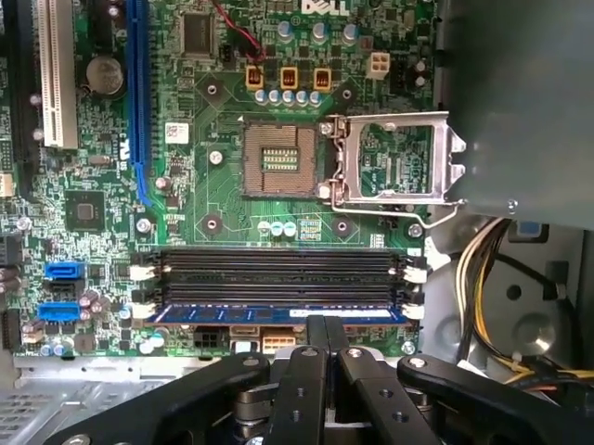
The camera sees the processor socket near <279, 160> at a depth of 0.209 m.
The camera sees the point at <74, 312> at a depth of 0.211 m.
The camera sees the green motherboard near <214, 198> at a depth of 0.210 m.
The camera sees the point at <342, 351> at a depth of 0.121 m.
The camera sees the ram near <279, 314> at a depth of 0.202 m.
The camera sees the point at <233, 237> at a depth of 0.213 m.
